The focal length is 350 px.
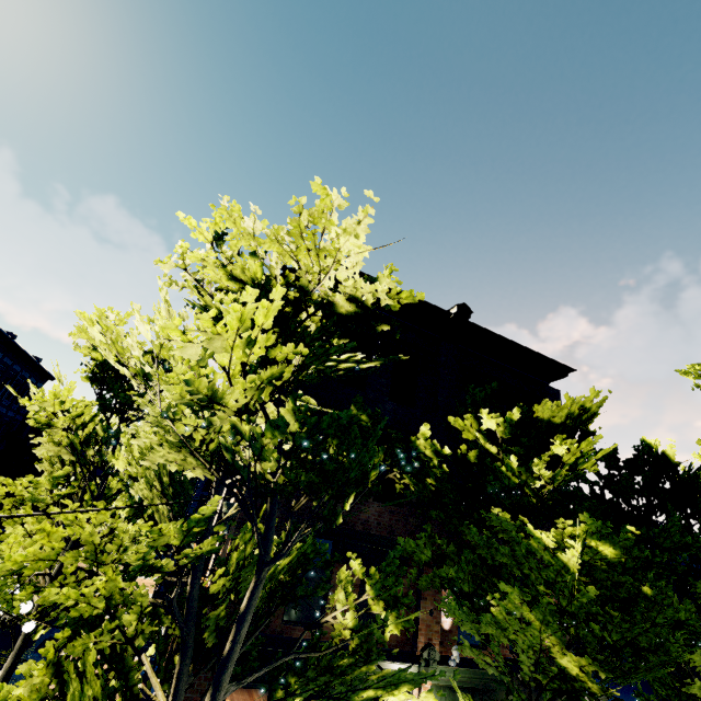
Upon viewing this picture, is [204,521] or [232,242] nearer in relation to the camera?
[204,521]

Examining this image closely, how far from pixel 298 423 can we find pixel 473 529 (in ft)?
16.3

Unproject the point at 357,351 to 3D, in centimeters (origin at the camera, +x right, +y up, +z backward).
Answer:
(23, -2, -1148)

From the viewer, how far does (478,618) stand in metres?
6.34

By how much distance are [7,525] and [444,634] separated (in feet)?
42.1

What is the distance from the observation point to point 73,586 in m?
5.06

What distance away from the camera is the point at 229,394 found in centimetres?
331

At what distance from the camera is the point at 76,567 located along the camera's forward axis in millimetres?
5215

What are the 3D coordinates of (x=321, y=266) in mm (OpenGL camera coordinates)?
(-387, 1116, -4668)

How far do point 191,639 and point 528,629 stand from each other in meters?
5.33

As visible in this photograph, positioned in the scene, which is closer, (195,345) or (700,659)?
(195,345)

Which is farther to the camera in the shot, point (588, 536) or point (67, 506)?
point (67, 506)

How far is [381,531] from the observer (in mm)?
9609

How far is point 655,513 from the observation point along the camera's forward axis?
9.63m

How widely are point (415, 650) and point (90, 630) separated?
727 cm

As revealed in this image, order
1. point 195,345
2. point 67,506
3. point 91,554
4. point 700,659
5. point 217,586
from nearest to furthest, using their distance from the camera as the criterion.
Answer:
point 195,345 < point 217,586 < point 91,554 < point 700,659 < point 67,506

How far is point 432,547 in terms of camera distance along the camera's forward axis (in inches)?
293

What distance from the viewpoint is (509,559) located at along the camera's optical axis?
6473 millimetres

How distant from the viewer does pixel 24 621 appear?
793cm

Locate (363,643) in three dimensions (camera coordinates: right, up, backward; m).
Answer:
(0.17, -3.97, -4.75)

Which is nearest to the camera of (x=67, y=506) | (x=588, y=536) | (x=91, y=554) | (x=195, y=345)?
(x=195, y=345)

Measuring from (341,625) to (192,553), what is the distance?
224 centimetres

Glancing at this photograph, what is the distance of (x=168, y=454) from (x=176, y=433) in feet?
0.91
